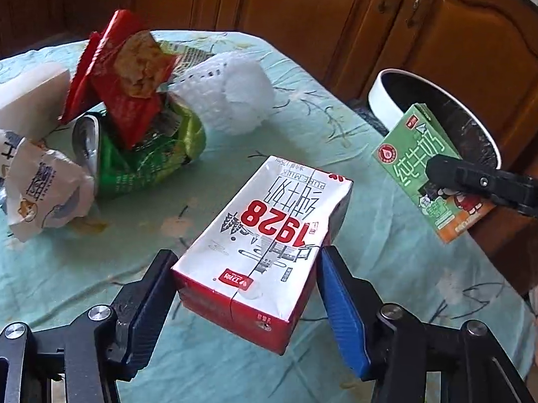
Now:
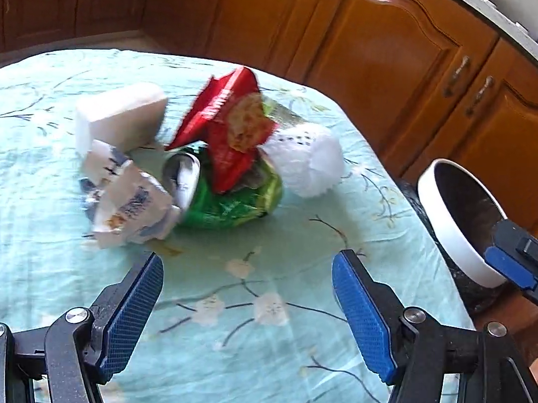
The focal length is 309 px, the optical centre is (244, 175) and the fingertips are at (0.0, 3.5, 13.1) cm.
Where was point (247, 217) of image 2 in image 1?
[169, 168]
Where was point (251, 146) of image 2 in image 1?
[154, 88]
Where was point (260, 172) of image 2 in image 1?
[173, 116]
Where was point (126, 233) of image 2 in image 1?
[39, 218]
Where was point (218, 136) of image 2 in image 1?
[109, 88]
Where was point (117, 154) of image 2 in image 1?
[11, 137]
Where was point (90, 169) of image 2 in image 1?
out of view
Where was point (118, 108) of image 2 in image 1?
[16, 93]
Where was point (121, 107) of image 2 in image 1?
[19, 92]
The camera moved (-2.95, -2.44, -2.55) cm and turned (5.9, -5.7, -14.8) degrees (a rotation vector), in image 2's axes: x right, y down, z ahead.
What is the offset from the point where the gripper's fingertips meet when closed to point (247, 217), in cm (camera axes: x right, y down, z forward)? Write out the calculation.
Same point in image 1: (169, 168)
Lens distortion: small
Corrected for the turn = (169, 168) rotated by (-5.9, 5.7, 14.8) degrees = (201, 185)
Shift in x = 201 - 247 = -46 px
Pixels from centre = 201 - 244 = -43 px
Depth = (focal length × move right - pixels from centre × move ahead) / shift = (309 × (-2.95) - (-43) × (-2.55)) / (-46) = (-911.55 - 109.65) / (-46) = -1021.2 / (-46) = 22.2 cm
Right of the camera = (x - centre x) × depth / focal length = (247 - 244) × 22.2 / 309 = 0.2 cm
Down from the camera = (y - centre y) × depth / focal length = (217 - 175) × 22.2 / 309 = 3.0 cm
Offset = (right, down, depth) - fingertips = (0.2, 3.0, 22.2) - (0.0, 3.5, 13.1) = (0.2, -0.5, 9.1) cm
Between the fingers? no
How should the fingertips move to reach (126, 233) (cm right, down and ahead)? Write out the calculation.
Same point in image 1: (39, 218)
Lens distortion: too large to triangulate
Estimated depth ≈ 17.1 cm
Right of the camera ≈ -7.0 cm
Down from the camera ≈ 3.4 cm
Offset = (right, down, depth) - fingertips = (-7.0, 3.4, 17.1) - (0.0, 3.5, 13.1) = (-7.0, -0.1, 4.0) cm
Between the fingers? no
